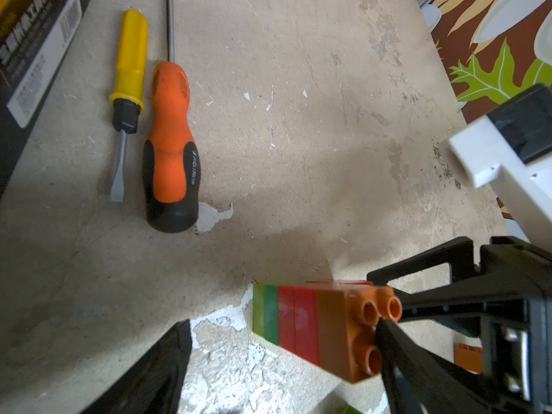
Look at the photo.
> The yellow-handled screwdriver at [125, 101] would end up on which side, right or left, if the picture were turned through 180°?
Right.
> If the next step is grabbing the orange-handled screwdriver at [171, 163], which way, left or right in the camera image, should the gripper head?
Left.
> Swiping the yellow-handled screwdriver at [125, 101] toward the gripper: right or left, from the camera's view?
Right.
